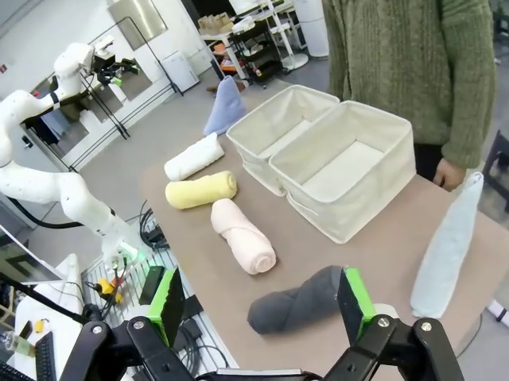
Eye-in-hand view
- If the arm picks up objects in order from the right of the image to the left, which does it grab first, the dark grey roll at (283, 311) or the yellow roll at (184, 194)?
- the dark grey roll
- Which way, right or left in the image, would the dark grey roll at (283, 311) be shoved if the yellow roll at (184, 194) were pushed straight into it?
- right
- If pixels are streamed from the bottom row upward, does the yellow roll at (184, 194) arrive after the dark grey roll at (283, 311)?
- yes
